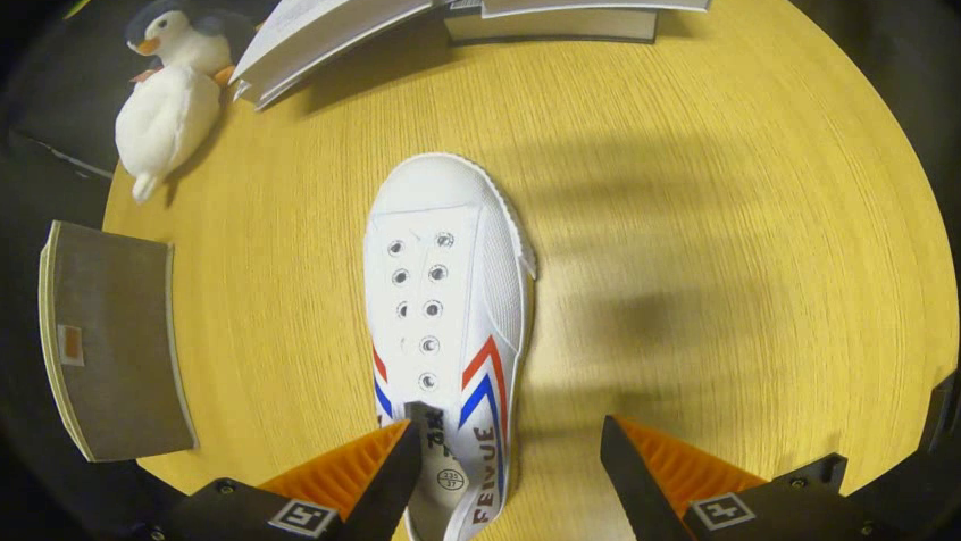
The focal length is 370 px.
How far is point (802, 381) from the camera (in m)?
0.186
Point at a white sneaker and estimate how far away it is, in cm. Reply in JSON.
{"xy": [446, 251], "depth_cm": 17.3}
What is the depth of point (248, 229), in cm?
27.1
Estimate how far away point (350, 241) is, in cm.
24.7
